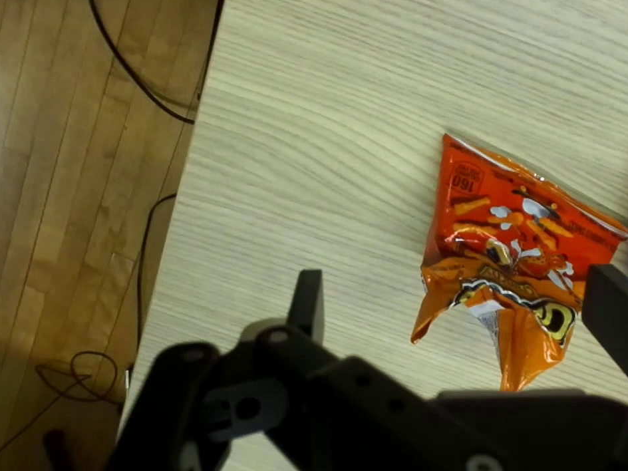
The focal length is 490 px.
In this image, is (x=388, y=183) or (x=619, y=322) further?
(x=388, y=183)

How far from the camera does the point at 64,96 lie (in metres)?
1.095

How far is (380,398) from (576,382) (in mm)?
281

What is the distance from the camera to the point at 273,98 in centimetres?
28.2

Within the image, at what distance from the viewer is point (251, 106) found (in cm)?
28.6

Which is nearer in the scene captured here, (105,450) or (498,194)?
(498,194)

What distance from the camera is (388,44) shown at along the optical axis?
0.859ft

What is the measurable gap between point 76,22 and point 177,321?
94.2cm

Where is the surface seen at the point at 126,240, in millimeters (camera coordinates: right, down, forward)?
(-433, 11, 1183)

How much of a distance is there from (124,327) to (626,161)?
48.28 inches

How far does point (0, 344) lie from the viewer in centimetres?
134.2

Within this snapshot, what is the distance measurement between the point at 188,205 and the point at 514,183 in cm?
19.5

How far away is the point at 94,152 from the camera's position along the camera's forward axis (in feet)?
3.686

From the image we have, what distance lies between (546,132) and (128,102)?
38.96 inches

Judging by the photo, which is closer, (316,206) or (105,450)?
(316,206)

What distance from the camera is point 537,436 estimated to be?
0.080m

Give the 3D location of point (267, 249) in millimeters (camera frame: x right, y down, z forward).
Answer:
(-29, 9, 312)

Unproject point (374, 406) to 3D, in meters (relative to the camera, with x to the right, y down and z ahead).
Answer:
(0.010, 0.029, 0.082)

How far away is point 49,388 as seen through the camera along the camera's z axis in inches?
53.55

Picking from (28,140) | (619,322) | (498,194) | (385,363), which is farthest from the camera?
(28,140)

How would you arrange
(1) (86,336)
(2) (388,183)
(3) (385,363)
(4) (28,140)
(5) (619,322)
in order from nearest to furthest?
1. (5) (619,322)
2. (2) (388,183)
3. (3) (385,363)
4. (4) (28,140)
5. (1) (86,336)

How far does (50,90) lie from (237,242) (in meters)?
0.987

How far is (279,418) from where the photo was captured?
110mm
